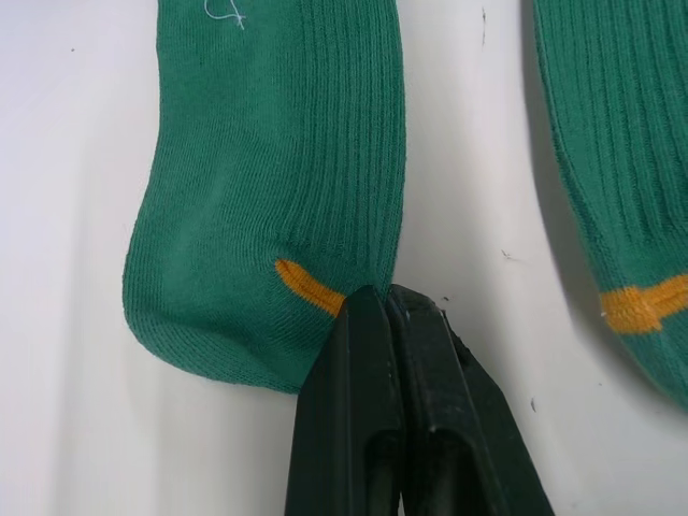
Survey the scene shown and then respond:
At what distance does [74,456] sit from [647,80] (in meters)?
0.182

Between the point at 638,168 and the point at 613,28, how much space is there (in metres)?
0.038

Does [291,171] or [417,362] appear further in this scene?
[291,171]

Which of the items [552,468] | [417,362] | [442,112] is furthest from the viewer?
[442,112]

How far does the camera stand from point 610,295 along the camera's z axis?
0.264 ft

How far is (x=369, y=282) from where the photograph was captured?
96 millimetres

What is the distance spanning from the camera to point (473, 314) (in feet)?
0.333

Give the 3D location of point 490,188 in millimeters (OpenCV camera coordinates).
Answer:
(38, -18, 109)

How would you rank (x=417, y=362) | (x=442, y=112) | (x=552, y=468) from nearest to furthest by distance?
(x=417, y=362) → (x=552, y=468) → (x=442, y=112)

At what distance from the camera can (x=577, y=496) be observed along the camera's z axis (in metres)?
0.086

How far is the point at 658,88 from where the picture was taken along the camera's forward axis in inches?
3.57

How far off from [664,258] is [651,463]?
41mm

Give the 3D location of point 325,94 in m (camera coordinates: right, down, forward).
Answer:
(-0.005, -0.043, 0.111)

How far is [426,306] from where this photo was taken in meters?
0.079

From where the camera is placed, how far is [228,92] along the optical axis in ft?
0.405

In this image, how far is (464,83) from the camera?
11.9 cm

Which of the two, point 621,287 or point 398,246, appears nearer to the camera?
point 621,287

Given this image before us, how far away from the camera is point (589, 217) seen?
86mm

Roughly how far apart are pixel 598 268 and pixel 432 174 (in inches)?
1.87

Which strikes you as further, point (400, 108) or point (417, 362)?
point (400, 108)

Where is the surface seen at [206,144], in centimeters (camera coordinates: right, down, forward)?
(-3.9, -3.2, 12.1)

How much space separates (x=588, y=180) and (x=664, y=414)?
1.97 inches

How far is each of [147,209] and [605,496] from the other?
0.128 metres
